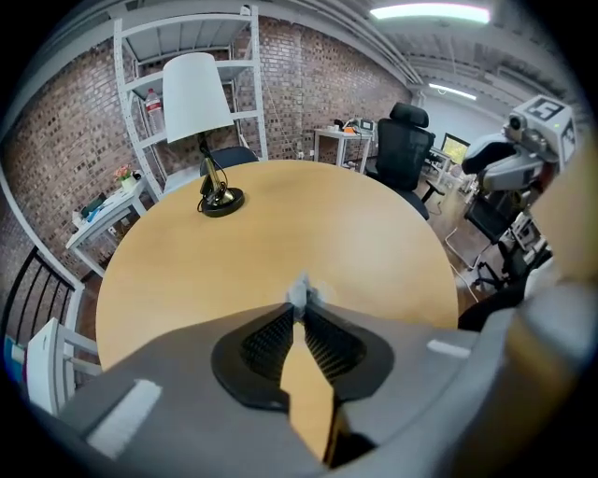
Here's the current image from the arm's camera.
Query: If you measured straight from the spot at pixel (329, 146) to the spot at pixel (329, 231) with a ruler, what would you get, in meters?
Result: It's about 2.686 m.
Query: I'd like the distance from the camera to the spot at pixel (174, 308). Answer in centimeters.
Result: Estimated at 18.8 cm.
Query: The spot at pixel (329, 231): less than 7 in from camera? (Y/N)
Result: N
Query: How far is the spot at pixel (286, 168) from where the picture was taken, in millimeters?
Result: The depth is 604 mm.
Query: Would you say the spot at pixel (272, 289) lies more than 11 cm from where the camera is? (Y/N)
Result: Y
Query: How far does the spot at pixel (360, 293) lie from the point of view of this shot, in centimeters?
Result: Roughly 21.7 cm from the viewpoint.
